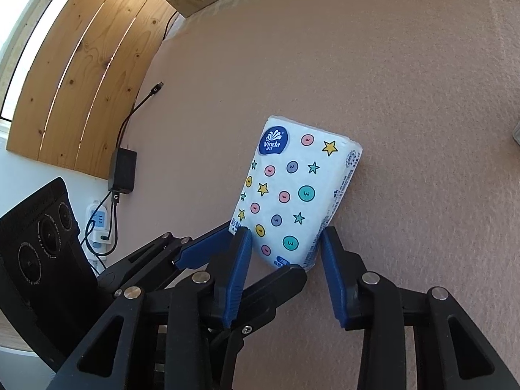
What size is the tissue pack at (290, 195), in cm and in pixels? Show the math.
True size: about 7.1 cm
Opposite edges: (265, 260), (317, 128)
Size in pixels = sqrt((317 - 265)^2 + (260 - 128)^2) = 142 px
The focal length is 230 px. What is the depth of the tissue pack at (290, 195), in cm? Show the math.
Distance = focal length * true size / size in pixels = 230 * 7.1 / 142 = 11.5 cm
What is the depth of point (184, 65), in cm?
29.7
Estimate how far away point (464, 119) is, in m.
0.10
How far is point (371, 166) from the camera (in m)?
0.12
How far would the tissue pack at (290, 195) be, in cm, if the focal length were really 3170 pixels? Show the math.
Distance = focal length * true size / size in pixels = 3170 * 7.1 / 142 = 158.5 cm
